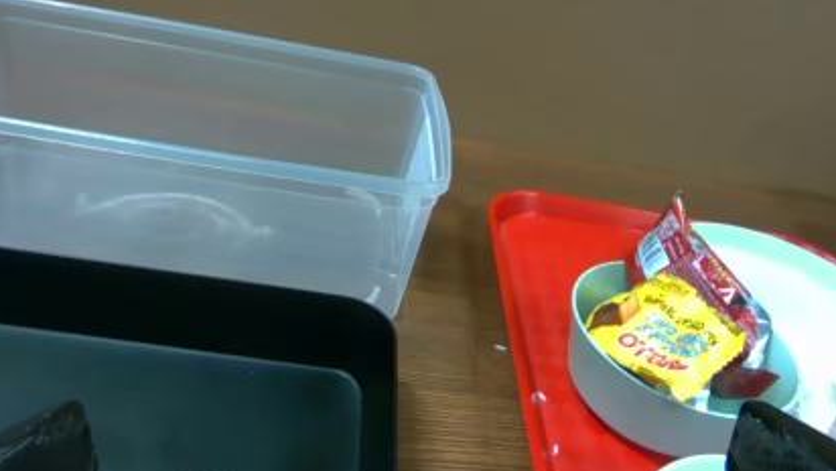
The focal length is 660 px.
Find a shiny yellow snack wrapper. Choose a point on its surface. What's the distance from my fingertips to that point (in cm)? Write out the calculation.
Where the fingertips would meet: at (410, 435), depth ~ 9.5 cm
Shiny yellow snack wrapper: at (656, 329), depth ~ 32.8 cm
Forward = object depth - fingertip depth = 32.8 - 9.5 = 23.3 cm
Right of the fingertips ~ 12.0 cm
Down from the fingertips ~ 3.0 cm
Distance = sqrt(forward**2 + right**2 + down**2) = sqrt(23.3**2 + 12.0**2 + 3.0**2) = 26.4 cm
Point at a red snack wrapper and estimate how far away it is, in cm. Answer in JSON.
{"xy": [674, 252], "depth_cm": 36.6}
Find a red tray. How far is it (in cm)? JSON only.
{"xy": [559, 232], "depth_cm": 51.6}
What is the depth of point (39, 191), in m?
0.322
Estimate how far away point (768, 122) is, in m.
0.636
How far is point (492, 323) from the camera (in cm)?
40.4
